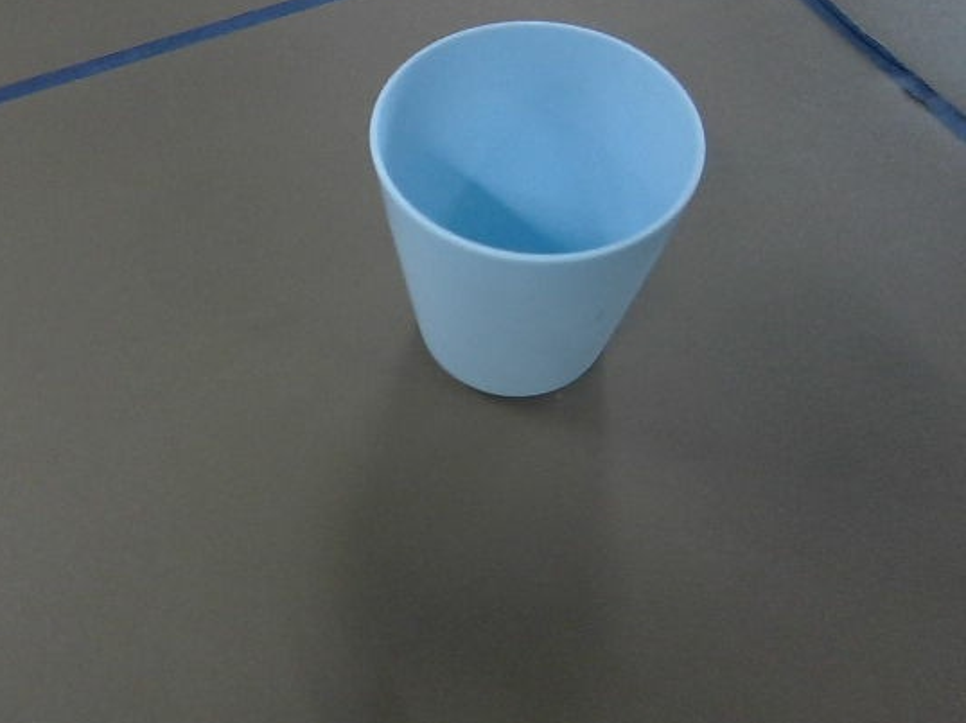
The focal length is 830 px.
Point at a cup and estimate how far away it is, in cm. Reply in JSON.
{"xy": [537, 148], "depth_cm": 22.7}
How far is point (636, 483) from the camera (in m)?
0.233
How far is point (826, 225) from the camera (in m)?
0.279
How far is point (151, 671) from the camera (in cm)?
21.3
